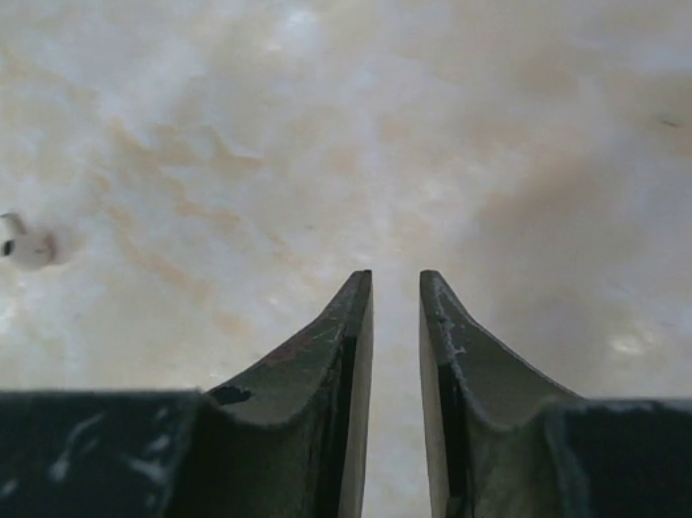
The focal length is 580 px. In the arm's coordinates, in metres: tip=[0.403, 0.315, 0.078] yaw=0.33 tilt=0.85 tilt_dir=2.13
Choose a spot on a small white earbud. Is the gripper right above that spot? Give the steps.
Small white earbud: pixel (29, 251)
Where the gripper would land: (438, 252)
Gap right in the picture ~ -0.176 m
Gap up in the picture ~ -0.006 m
Picture right, in the arm's axes = (cos(yaw), sin(yaw)) = (cos(0.33), sin(0.33)) = (0.946, 0.324)
Picture up, in the arm's axes = (-sin(yaw), cos(yaw)) = (-0.324, 0.946)
Move = gap right * picture right + gap up * picture up = -0.176 * (0.946, 0.324) + (-0.006) * (-0.324, 0.946) = (-0.165, -0.063) m
Target = tip + move = (0.403, 0.315) + (-0.165, -0.063) = (0.238, 0.252) m
Distance to move = sqrt((-0.165)**2 + (-0.063)**2) = 0.177 m
Lined up (within 0.02 m)? 0.177 >= 0.02, so no
